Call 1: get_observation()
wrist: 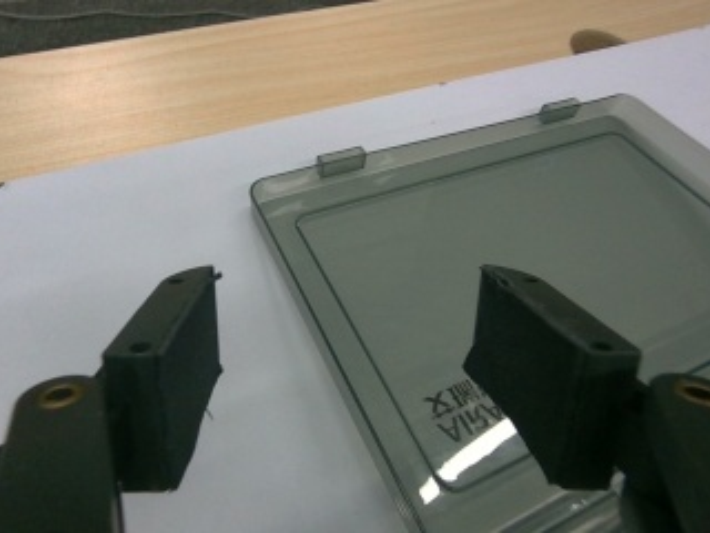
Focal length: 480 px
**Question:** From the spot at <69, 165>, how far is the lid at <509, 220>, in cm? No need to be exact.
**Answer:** 19 cm

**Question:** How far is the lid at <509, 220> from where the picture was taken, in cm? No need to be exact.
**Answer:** 20 cm

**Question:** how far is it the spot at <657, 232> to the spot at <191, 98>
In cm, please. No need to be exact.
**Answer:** 22 cm

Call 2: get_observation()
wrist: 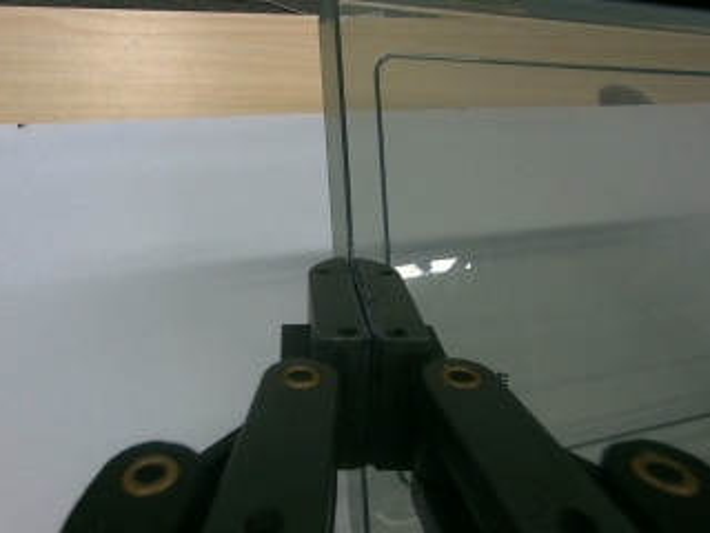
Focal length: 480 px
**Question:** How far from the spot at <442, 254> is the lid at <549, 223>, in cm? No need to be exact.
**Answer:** 6 cm

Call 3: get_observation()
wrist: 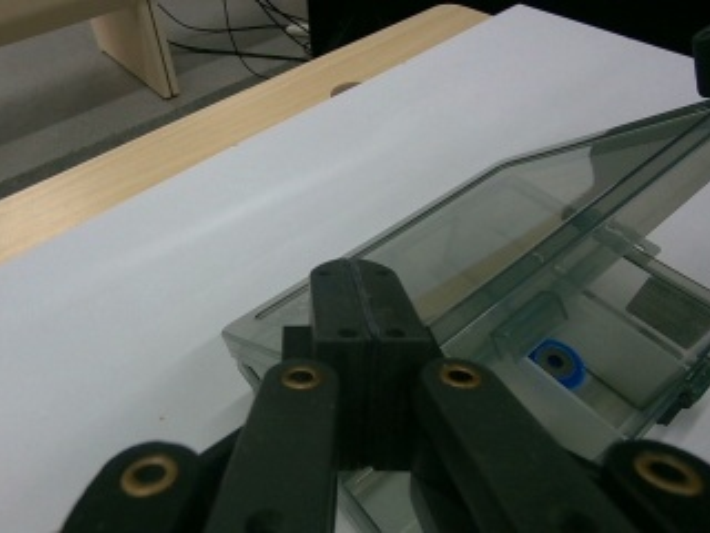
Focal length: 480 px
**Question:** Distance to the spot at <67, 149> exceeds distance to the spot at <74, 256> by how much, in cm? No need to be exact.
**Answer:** 112 cm

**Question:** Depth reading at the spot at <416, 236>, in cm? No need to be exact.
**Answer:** 27 cm

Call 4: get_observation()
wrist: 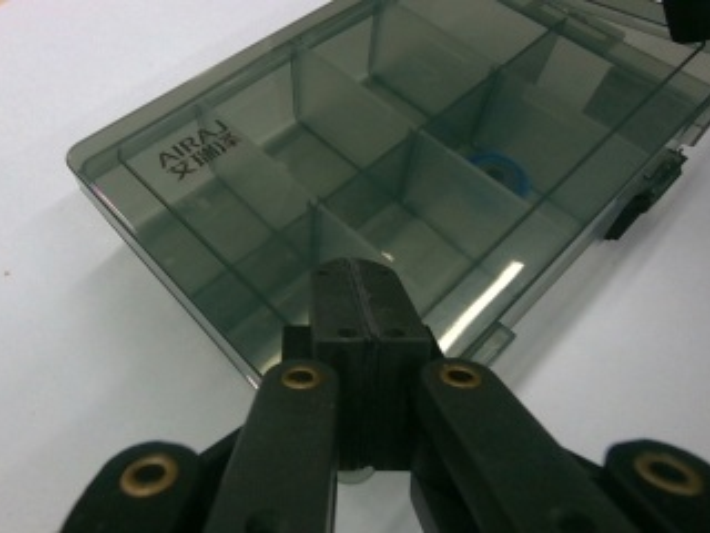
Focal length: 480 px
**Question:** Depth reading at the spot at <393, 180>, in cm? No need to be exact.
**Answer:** 19 cm

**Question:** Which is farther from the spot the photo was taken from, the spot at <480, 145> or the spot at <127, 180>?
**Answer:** the spot at <480, 145>

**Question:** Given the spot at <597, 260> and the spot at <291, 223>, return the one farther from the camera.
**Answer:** the spot at <597, 260>

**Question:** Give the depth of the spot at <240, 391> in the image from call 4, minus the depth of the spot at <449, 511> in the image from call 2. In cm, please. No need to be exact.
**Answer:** 9 cm

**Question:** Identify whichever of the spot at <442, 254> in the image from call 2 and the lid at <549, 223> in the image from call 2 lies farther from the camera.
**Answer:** the lid at <549, 223> in the image from call 2

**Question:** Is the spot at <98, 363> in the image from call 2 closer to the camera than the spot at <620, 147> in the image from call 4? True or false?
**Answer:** true

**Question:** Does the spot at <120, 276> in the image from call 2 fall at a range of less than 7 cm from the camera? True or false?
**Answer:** false

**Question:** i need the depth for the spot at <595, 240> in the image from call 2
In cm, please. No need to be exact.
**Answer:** 23 cm

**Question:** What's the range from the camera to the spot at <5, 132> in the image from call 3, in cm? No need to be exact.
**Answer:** 146 cm

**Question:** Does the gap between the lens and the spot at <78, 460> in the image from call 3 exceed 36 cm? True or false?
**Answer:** false

